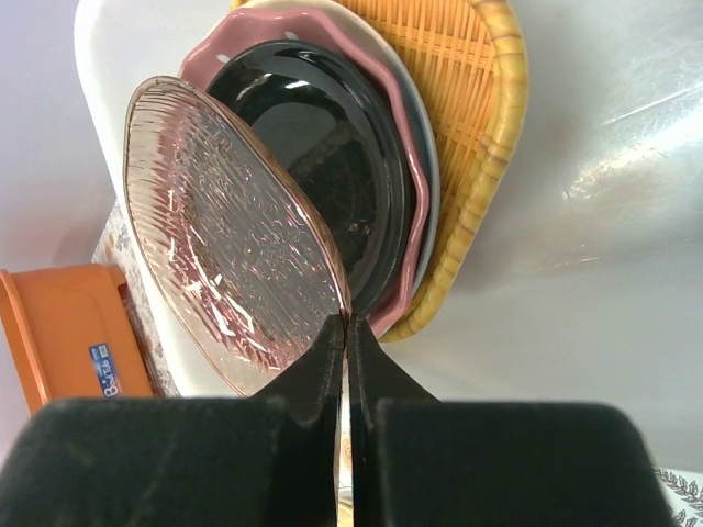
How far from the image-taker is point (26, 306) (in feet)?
2.111

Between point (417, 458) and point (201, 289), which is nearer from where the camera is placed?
point (417, 458)

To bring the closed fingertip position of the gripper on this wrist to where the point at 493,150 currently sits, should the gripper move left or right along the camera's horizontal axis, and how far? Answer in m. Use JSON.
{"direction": "right", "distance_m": 0.060}

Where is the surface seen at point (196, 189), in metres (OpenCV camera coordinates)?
(-0.077, -0.039, 0.211)

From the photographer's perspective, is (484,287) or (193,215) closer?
(193,215)

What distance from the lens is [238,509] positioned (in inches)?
1.15

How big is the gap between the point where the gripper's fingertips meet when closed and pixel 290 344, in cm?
6.5

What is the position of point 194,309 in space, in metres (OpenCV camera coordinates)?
(-0.088, 0.023, 0.242)

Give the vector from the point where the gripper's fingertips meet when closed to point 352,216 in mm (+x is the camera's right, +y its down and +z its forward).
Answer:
(1, -43, 55)

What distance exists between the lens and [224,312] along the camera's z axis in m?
0.231

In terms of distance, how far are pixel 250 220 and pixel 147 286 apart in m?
0.170

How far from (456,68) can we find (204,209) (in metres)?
0.135

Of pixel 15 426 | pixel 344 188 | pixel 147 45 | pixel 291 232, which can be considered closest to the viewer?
pixel 291 232

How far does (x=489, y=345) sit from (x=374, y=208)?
0.137m

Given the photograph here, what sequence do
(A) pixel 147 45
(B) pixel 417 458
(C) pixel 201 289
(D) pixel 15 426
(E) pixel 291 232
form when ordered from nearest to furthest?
1. (B) pixel 417 458
2. (E) pixel 291 232
3. (C) pixel 201 289
4. (A) pixel 147 45
5. (D) pixel 15 426

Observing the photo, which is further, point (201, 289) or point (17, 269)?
point (17, 269)

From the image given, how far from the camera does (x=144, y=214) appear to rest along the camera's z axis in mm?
236

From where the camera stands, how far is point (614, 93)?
200mm

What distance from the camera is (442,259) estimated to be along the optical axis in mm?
207

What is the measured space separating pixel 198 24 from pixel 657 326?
0.339 m

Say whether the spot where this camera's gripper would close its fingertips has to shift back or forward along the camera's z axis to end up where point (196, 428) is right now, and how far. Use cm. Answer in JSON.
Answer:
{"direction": "back", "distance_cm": 11.7}

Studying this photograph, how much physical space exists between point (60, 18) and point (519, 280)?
447 mm

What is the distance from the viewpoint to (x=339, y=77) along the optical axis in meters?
0.185

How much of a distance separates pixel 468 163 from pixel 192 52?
0.168 metres

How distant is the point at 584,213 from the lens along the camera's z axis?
22.1 centimetres

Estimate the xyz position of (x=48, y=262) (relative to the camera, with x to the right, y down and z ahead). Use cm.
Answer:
(-62.7, -1.1, 88.4)

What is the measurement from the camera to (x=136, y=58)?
1.054 ft
